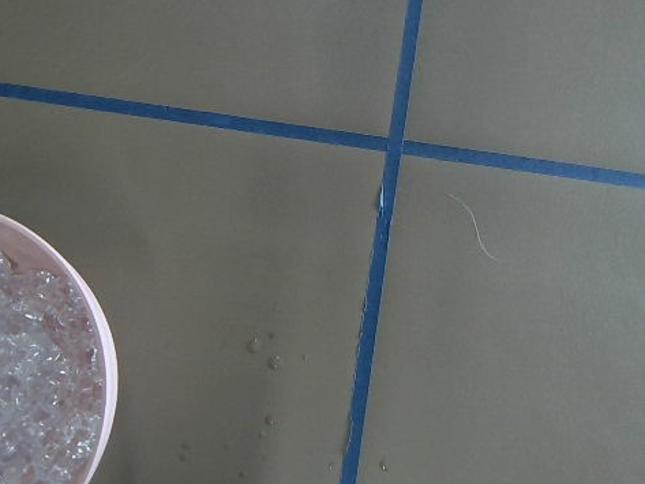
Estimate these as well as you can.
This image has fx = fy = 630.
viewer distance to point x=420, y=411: 41 centimeters
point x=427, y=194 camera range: 43 centimeters
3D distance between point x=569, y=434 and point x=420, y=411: 10 centimeters
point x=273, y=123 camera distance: 43 centimeters
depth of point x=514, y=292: 42 centimeters
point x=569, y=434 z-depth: 41 centimeters
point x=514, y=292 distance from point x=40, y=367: 30 centimeters
